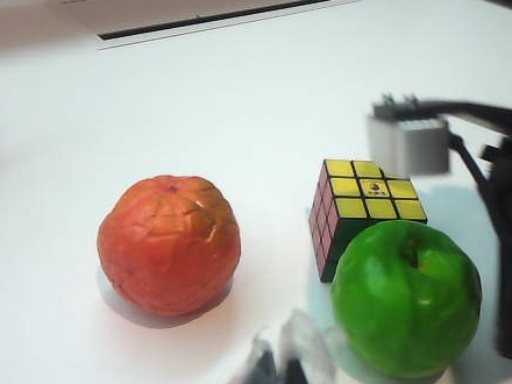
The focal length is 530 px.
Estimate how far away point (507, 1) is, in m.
0.240
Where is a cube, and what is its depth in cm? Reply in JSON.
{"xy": [356, 196], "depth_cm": 32.4}
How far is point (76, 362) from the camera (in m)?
0.269
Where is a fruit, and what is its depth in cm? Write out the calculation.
Pixel: (168, 240)
Edges: (129, 299), (215, 187)
Span in pixels = √((215 − 129)² + (299 − 187)²) = 141 px
Physical span ≈ 7.2 cm
Depth = focal length × physical span / span in pixels = 530 × 7.2 / 141 = 27.1 cm
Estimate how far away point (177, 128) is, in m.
0.437
